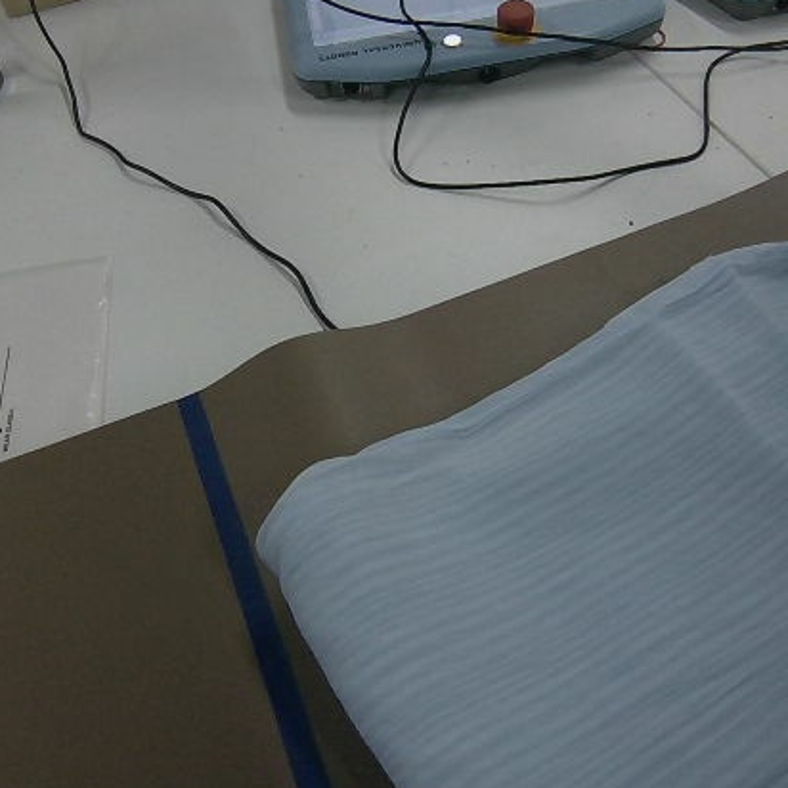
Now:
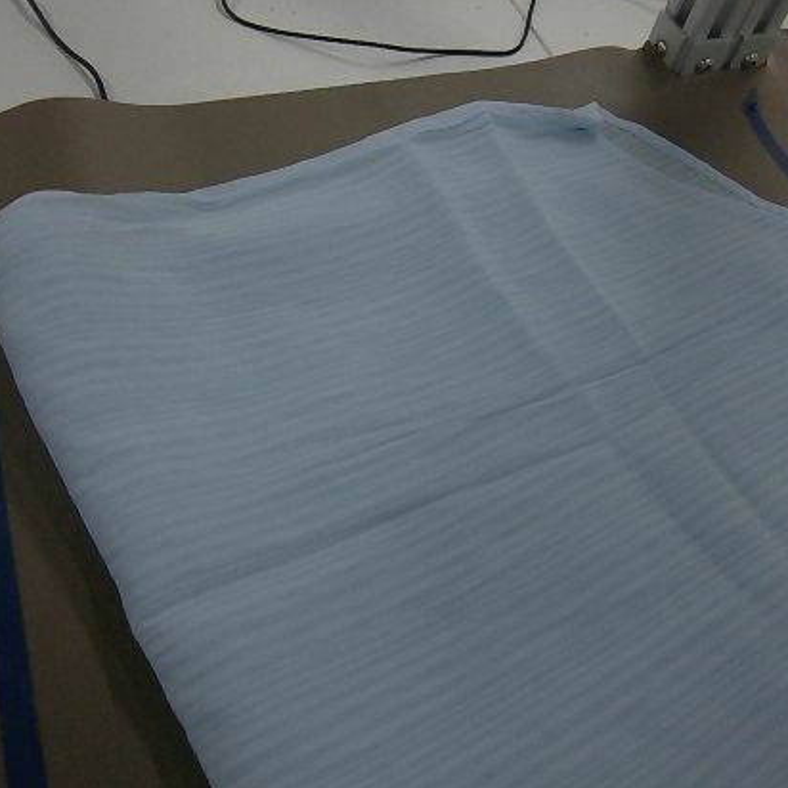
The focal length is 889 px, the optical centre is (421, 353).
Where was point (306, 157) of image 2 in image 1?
[548, 351]
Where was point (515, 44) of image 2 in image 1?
[698, 146]
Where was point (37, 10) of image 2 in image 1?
[229, 216]
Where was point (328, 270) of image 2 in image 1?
[604, 482]
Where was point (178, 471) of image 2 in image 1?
[516, 766]
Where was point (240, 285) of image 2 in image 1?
[518, 518]
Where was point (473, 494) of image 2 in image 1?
out of view
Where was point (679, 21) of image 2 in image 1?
out of view
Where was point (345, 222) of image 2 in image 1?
[608, 421]
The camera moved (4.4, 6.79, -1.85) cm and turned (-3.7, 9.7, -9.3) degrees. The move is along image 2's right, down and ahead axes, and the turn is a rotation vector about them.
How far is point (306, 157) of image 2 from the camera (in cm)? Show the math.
Same point in image 1: (548, 351)
Lens distortion: small
Without the rotation = (548, 351) rotated by (3.7, -9.7, 9.3) degrees = (401, 302)
Shift in y = 302 - 157 = 145 px
Pixels from centre = 302 - 353 = -51 px
Depth = (focal length × move down - pixels from centre × move ahead) / shift = (889 × 6.79 - (-51) × (-1.85)) / 145 = (6036.31 - 94.35) / 145 = 5941.96 / 145 = 41.0 cm
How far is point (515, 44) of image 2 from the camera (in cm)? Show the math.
Same point in image 1: (698, 146)
Lens distortion: small
Without the rotation = (698, 146) rotated by (3.7, -9.7, 9.3) degrees = (576, 129)
Shift in y = 129 - 44 = 85 px
Pixels from centre = 129 - 353 = -224 px
Depth = (focal length × move down - pixels from centre × move ahead) / shift = (889 × 6.79 - (-224) × (-1.85)) / 85 = (6036.31 - 414.4) / 85 = 5621.91 / 85 = 66.1 cm
